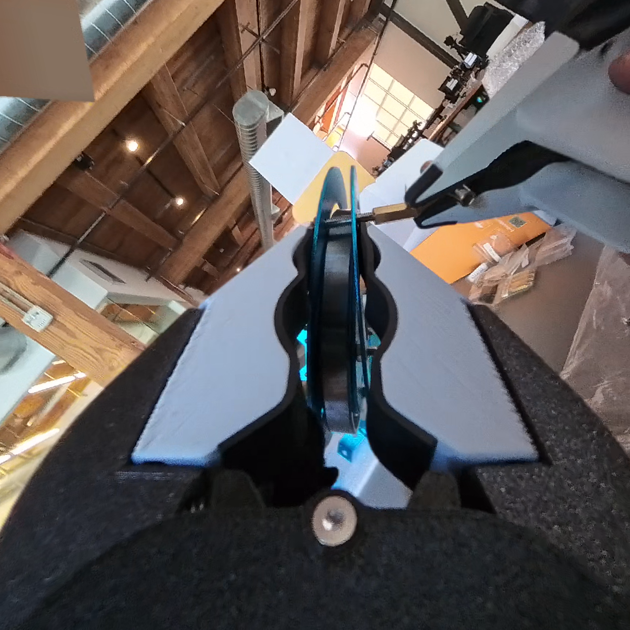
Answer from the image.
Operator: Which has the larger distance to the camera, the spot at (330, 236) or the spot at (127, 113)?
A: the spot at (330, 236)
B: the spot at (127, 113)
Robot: B
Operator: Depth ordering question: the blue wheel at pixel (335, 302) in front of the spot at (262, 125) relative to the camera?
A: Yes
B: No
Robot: A
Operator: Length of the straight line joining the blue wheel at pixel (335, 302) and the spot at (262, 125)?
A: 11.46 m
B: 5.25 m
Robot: B
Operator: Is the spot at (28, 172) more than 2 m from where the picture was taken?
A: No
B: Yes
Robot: B
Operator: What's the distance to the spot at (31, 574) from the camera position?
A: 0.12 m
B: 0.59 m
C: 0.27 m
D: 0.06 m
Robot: D
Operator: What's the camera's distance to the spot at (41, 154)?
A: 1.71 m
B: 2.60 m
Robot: B
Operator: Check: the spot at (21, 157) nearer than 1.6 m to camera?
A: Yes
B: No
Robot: B
